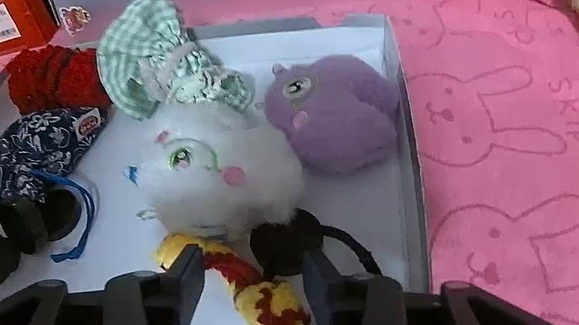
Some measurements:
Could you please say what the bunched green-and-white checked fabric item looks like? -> A scrunchie or fabric hair tie
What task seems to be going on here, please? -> Sorting small soft items in a box
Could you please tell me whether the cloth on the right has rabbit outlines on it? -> Yes, the cloth on the right has rabbit outlines on it.
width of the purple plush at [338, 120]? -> About 68 mm.
